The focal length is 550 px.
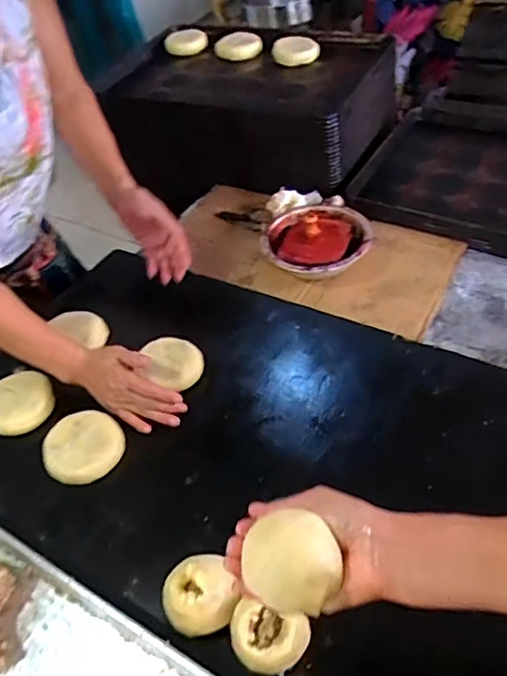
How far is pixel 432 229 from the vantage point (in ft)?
3.237

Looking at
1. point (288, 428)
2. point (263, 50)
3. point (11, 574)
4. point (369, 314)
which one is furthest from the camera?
point (263, 50)

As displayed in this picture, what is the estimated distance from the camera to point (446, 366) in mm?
778

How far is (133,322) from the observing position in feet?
3.225

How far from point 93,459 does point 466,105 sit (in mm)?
2453

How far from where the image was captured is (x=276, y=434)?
74.4 centimetres

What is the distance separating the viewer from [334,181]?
1082 mm

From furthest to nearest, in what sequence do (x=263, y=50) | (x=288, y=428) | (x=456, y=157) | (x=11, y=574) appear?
(x=263, y=50), (x=456, y=157), (x=288, y=428), (x=11, y=574)

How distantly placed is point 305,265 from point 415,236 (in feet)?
0.748

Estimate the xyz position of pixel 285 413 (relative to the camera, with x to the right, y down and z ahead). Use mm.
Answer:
(45, 105, 763)

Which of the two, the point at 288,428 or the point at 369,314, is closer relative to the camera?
the point at 288,428

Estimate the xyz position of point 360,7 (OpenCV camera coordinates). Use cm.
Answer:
(35.5, -109.9, 183.6)

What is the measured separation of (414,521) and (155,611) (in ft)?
1.148

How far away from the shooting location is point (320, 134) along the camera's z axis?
0.996 metres

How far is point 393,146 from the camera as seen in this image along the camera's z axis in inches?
43.95

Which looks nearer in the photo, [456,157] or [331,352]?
[331,352]

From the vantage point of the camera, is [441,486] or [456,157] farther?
[456,157]

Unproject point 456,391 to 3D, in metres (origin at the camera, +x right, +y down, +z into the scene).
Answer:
(0.276, 0.073, 0.743)

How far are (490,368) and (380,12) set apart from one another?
1572mm

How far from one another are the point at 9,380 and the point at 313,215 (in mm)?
560

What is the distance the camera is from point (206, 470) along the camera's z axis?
71.5 centimetres

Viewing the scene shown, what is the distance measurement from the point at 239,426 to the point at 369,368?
0.672ft

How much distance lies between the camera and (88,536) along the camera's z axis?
667 millimetres
